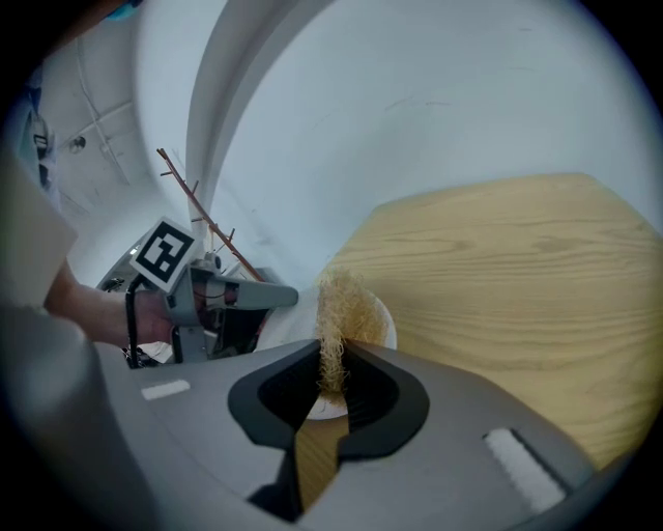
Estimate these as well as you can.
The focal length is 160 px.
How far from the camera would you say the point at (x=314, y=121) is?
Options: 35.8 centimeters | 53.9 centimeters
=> 35.8 centimeters
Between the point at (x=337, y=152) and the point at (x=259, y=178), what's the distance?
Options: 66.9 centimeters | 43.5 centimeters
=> 43.5 centimeters
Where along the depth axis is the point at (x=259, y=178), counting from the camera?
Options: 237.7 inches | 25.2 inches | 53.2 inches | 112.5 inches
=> 25.2 inches
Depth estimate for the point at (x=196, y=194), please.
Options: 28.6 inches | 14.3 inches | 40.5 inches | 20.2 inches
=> 40.5 inches
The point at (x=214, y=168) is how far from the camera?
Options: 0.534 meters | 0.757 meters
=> 0.757 meters
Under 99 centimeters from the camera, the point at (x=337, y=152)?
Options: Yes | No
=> Yes
